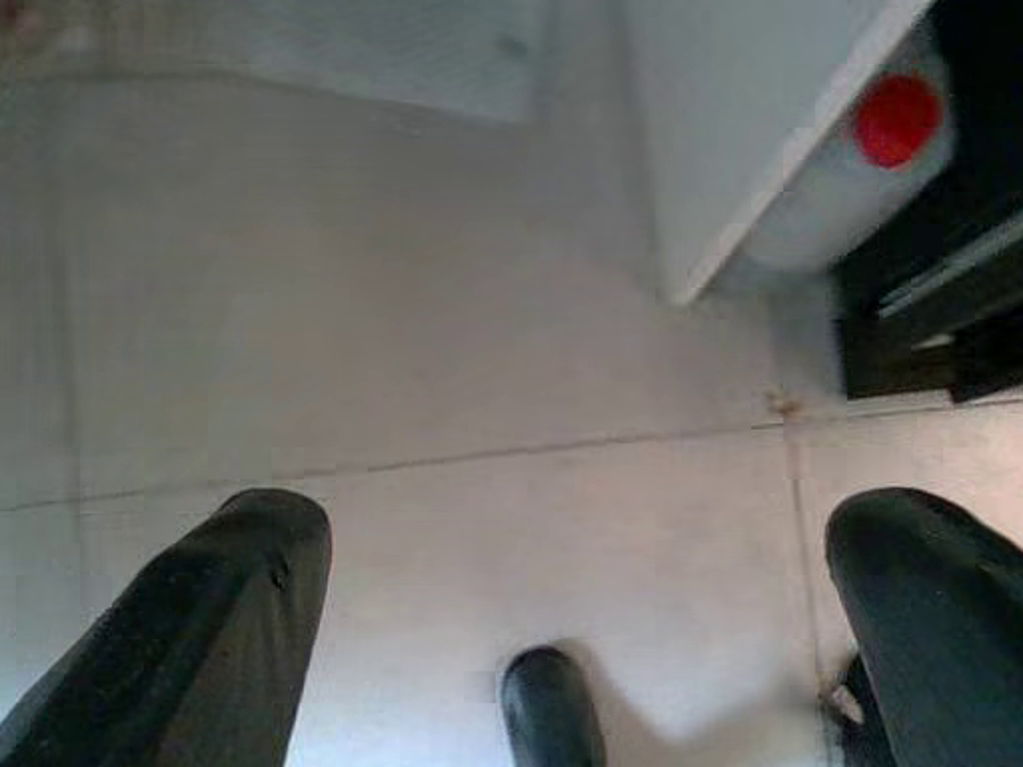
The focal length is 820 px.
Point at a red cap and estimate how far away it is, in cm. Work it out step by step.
Location: (898, 120)
Endpoints: (863, 153), (929, 87)
Apparent size = sqrt((929 - 863)**2 + (153 - 87)**2) = 93 px
Physical size ~ 4.9 cm
Distance from the camera = focal length * physical size / apparent size = 820 * 4.9 / 93 = 43.2 cm
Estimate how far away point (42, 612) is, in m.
0.604
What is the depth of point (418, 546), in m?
0.626
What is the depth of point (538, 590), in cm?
63.0
